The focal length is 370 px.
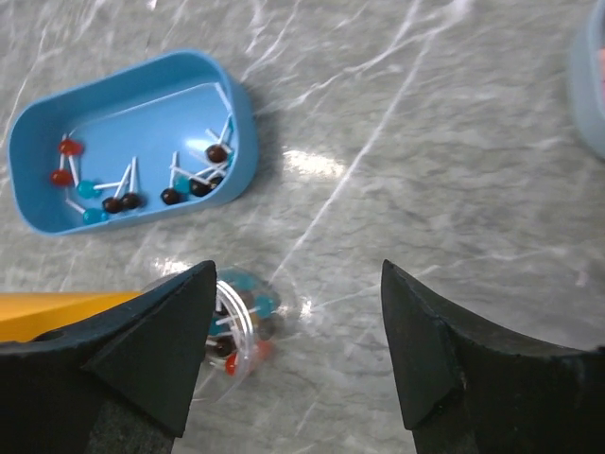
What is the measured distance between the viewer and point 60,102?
271mm

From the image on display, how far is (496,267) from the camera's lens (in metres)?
0.233

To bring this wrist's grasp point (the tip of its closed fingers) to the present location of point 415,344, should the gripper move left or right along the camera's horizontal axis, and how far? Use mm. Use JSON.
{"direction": "right", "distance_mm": 33}

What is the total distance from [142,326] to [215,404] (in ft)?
0.762

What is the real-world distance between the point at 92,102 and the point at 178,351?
247 millimetres

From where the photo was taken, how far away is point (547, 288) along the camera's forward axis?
0.226 metres

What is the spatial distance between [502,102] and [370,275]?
0.139m

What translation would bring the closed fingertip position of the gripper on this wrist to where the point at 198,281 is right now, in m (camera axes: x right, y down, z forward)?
(-0.033, 0.001, -0.021)

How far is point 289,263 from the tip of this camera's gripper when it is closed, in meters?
0.120

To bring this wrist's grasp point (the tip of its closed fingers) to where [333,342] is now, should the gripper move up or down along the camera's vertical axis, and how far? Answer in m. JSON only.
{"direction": "down", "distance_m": 0.064}

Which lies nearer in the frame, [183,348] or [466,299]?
[183,348]

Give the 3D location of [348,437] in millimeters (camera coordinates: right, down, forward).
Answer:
(27, 149, 259)

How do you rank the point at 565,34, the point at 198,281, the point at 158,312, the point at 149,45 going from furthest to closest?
the point at 149,45, the point at 565,34, the point at 198,281, the point at 158,312

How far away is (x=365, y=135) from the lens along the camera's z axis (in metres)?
0.254

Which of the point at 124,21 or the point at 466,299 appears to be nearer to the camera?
the point at 466,299

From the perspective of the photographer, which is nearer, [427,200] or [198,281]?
[198,281]

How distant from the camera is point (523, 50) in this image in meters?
0.228

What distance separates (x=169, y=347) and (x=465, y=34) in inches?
9.78

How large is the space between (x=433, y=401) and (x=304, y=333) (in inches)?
7.44

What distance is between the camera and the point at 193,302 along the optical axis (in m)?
0.122

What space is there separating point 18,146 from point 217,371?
22.9 cm

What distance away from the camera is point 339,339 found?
260 millimetres

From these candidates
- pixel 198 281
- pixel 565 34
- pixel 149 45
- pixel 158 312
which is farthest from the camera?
pixel 149 45

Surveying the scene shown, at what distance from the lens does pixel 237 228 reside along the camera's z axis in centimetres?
27.8

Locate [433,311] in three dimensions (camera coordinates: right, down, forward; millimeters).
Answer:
(31, 22, 93)

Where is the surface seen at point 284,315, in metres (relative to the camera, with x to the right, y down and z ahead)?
(-0.018, 0.065, 0.270)

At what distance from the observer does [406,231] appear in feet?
0.812
